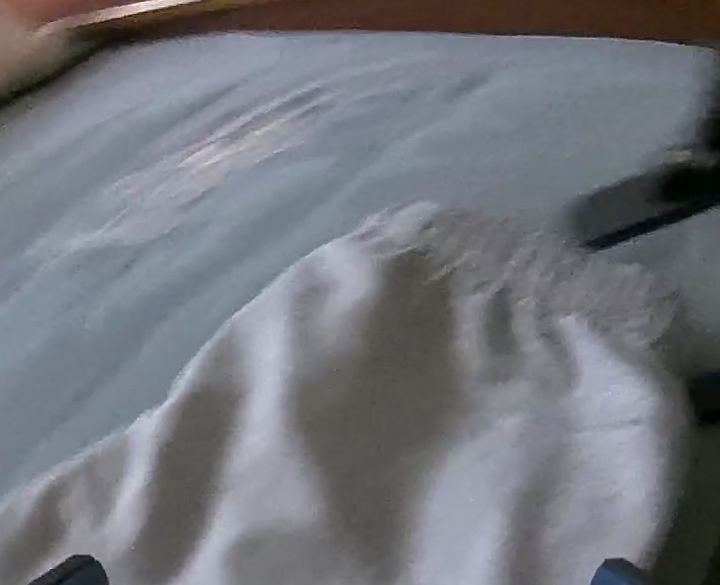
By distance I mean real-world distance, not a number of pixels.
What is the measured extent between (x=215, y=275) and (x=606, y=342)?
0.229 m

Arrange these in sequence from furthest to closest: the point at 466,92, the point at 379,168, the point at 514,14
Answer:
the point at 514,14 → the point at 466,92 → the point at 379,168

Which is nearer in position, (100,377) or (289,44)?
(100,377)

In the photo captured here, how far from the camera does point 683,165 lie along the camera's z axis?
0.582 feet

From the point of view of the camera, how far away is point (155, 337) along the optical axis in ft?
1.200

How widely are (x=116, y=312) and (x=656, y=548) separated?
30.8 centimetres

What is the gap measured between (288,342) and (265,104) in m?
0.397

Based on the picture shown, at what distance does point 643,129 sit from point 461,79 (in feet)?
0.581

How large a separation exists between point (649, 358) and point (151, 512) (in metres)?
0.183

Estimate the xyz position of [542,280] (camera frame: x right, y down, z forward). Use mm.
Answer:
(70, -6, 279)

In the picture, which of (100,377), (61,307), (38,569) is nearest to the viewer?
(38,569)

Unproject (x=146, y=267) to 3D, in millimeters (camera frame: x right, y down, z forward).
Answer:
(-128, -17, 435)

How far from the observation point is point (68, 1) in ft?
3.551

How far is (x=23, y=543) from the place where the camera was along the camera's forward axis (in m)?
0.251

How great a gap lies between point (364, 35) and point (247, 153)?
0.930 ft

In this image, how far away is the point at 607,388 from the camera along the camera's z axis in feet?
0.771

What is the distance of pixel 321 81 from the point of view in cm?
64.7

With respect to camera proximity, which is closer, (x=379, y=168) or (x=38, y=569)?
(x=38, y=569)

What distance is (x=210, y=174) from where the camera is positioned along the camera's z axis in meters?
0.533

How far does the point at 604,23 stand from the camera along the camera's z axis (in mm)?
612

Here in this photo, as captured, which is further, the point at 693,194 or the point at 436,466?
the point at 436,466

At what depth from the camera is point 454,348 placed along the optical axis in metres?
0.278

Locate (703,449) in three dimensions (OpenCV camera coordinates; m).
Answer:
(0.121, 0.052, 0.237)
